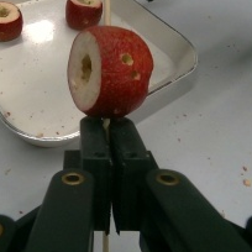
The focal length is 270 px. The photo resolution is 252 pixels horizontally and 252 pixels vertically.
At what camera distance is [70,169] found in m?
0.074

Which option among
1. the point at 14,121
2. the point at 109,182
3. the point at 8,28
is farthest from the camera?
the point at 8,28

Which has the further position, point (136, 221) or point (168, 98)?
point (168, 98)

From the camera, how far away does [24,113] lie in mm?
152

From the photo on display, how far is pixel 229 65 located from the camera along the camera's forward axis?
9.43 inches

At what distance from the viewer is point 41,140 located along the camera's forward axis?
0.420ft

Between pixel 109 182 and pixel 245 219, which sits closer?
pixel 109 182

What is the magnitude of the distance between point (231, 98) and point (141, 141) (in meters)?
0.150

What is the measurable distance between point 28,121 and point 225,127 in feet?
0.424

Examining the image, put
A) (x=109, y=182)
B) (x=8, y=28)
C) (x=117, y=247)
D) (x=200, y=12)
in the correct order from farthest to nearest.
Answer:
(x=200, y=12) > (x=8, y=28) > (x=117, y=247) > (x=109, y=182)

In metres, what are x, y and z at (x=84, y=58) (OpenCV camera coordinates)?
(-0.014, -0.023, 0.091)

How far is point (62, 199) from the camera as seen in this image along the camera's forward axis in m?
0.061

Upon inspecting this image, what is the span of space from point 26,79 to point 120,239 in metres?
0.112

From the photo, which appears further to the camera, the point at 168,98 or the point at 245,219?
the point at 168,98

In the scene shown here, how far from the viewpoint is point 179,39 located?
0.702ft

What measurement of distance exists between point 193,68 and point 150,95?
0.044 metres

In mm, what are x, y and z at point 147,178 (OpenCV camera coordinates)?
(5, 14, 73)

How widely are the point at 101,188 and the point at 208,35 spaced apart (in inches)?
8.84

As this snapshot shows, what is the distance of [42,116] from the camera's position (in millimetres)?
154

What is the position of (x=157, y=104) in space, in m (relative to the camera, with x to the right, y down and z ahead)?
(0.021, -0.015, 0.190)

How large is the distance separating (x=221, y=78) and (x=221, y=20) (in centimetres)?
9.2

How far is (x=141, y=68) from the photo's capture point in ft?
0.287

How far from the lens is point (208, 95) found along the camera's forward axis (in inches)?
8.26
